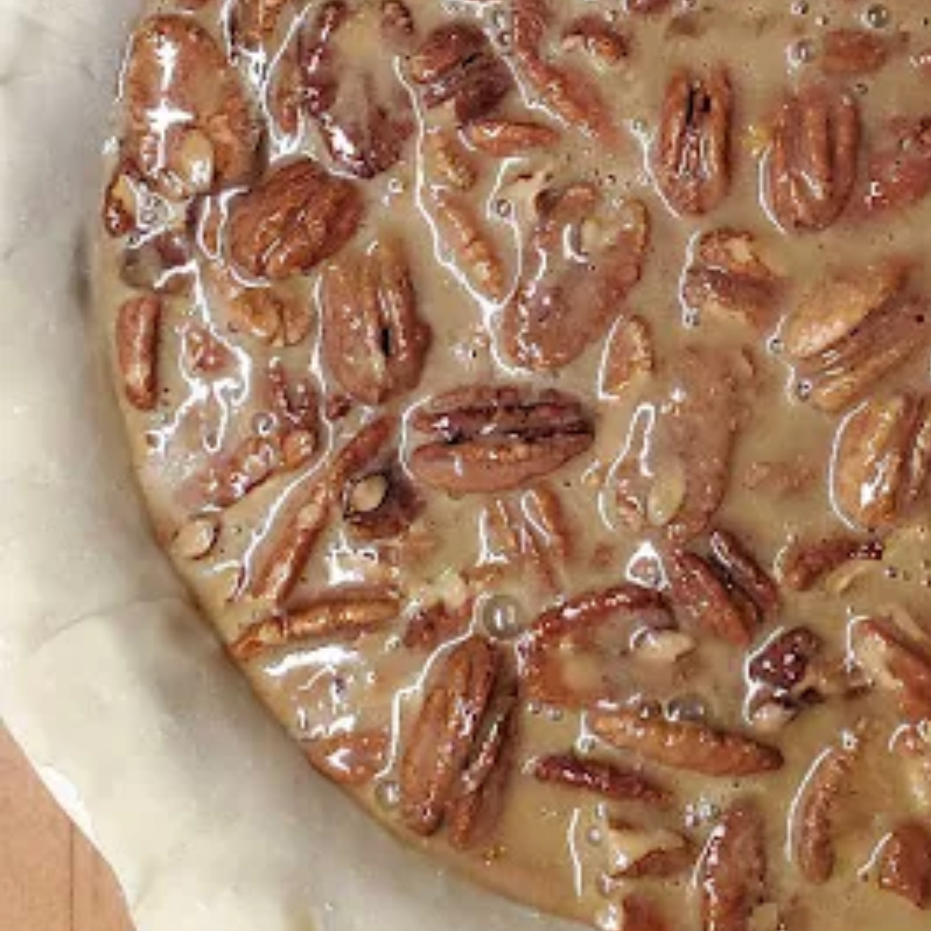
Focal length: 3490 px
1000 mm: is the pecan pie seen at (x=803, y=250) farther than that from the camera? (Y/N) N.
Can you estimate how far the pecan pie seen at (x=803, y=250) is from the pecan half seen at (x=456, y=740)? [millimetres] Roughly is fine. Roughly 91 mm.
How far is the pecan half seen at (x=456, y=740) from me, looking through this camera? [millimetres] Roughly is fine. Roughly 529 mm.
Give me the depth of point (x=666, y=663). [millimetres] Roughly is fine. Roughly 529 mm.
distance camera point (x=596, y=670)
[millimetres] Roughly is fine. Roughly 532 mm.
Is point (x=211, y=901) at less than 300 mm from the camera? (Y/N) N.
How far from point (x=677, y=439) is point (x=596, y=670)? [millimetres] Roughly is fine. Roughly 38 mm.
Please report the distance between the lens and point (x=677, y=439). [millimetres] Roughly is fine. Roughly 530 mm.
